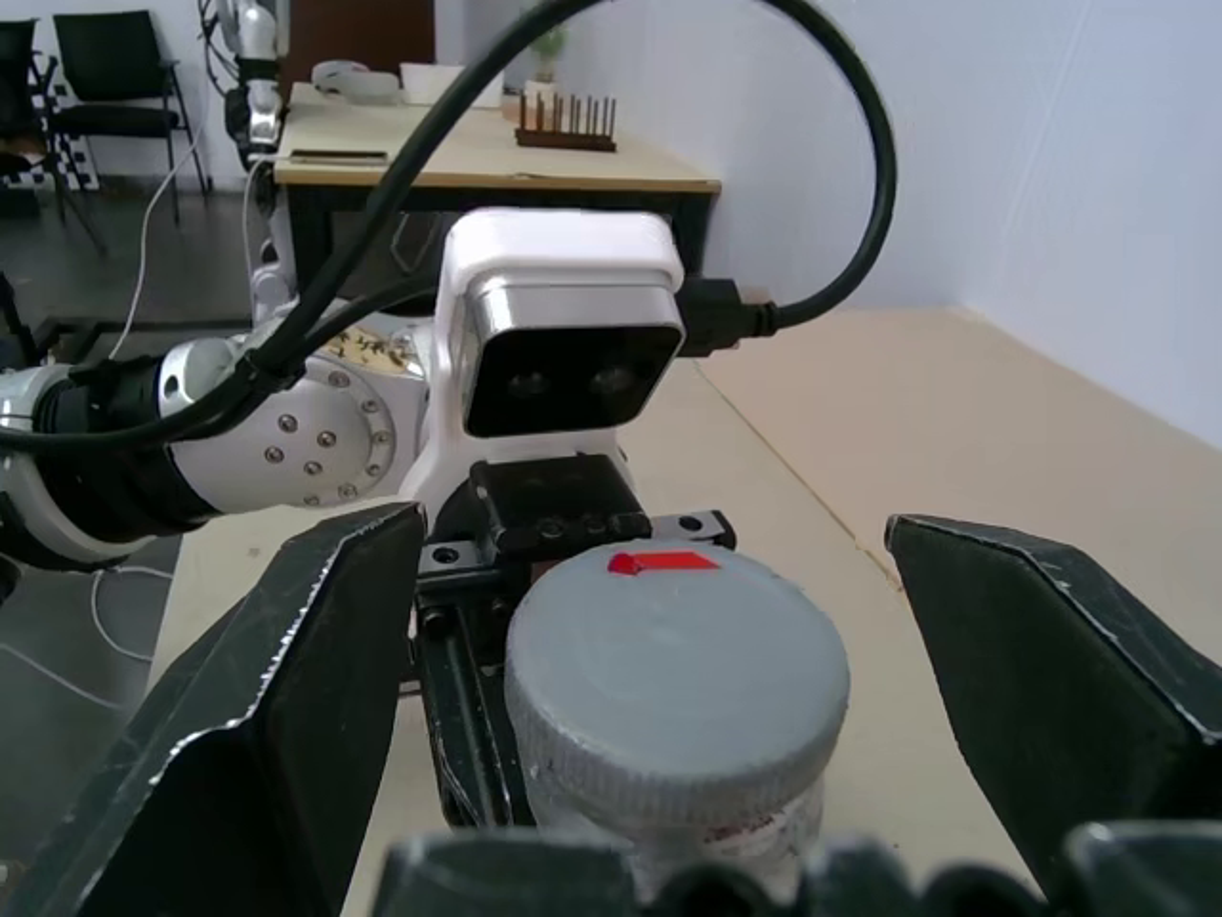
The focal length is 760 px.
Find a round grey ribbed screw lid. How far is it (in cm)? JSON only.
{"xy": [676, 696], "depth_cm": 9.5}
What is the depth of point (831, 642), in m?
0.10
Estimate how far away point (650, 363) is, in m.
0.16
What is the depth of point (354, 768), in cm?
7.4
